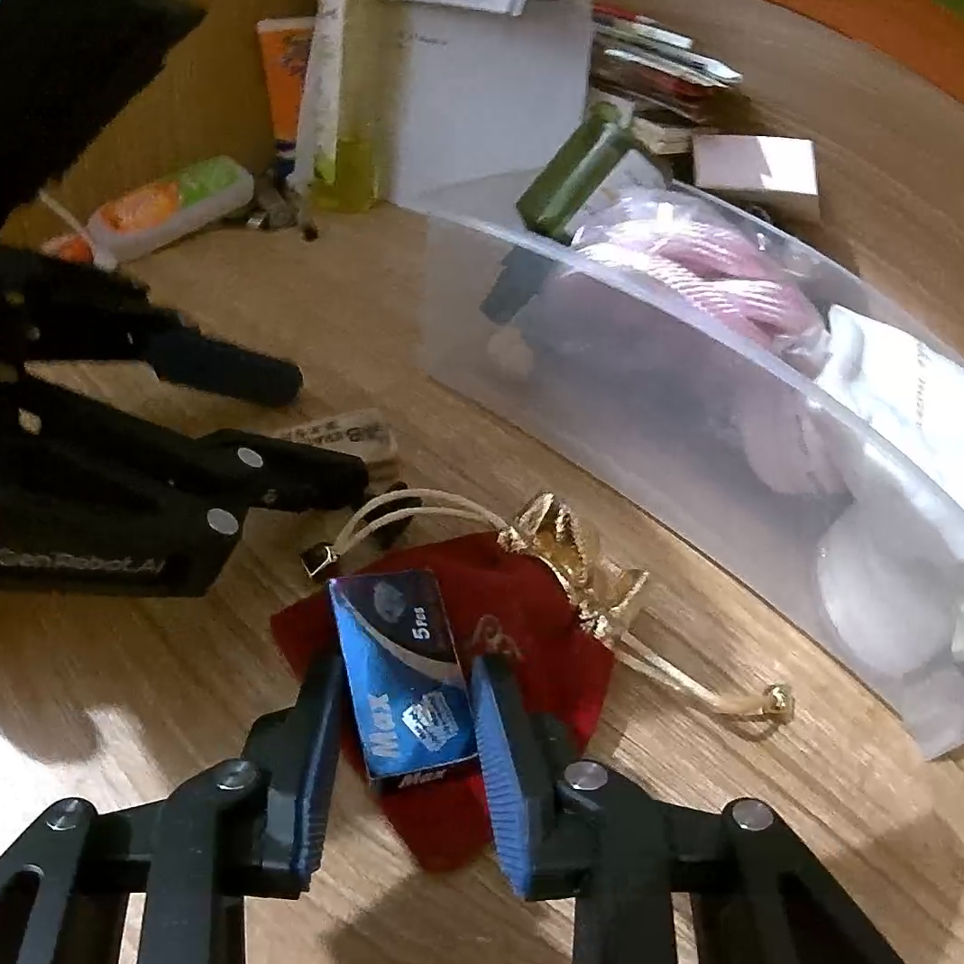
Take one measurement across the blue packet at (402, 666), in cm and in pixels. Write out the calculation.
True size ~ 4.8 cm
Opposite edges: (384, 575), (426, 780)
Size in the image = sqrt((426 - 384)**2 + (780 - 575)**2) = 209 px
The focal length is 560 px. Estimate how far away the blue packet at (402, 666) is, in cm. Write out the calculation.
Depth = focal length * true size / size in the image = 560 * 4.8 / 209 = 12.9 cm
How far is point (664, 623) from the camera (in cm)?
15.3
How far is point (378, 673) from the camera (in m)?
0.12
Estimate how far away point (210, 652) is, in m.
0.14
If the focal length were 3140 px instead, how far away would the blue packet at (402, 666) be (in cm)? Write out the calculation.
Depth = focal length * true size / size in the image = 3140 * 4.8 / 209 = 72.1 cm
